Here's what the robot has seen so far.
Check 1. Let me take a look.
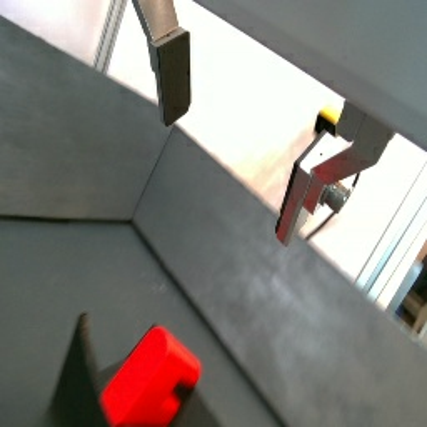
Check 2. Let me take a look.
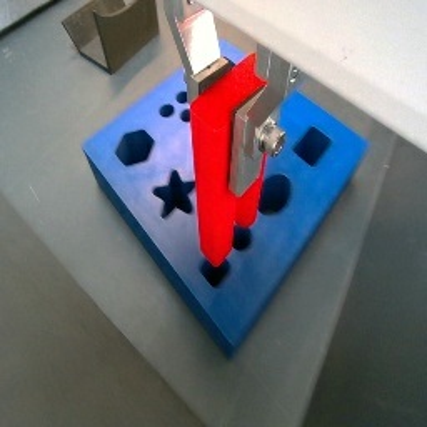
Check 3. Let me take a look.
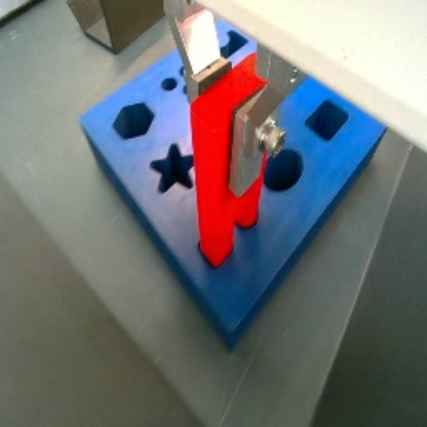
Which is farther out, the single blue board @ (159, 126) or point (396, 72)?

The single blue board @ (159, 126).

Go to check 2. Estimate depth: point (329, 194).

260mm.

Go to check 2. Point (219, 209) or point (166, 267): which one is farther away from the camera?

Point (166, 267).

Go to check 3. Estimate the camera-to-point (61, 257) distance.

250mm.

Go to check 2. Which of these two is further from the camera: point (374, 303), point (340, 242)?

Point (340, 242).

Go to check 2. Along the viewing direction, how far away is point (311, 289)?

270mm.

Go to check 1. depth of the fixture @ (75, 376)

197mm.

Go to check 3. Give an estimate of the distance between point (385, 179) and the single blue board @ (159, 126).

251mm.

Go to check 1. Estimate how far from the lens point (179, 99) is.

155mm.

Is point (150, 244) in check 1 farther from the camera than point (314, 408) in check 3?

Yes.

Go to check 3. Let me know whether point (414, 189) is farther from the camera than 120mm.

Yes.

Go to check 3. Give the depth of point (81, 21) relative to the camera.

429mm.

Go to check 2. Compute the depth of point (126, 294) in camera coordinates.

270mm.

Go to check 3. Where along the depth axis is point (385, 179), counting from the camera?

287mm.

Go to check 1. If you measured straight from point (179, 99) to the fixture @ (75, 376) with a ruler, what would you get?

171mm.

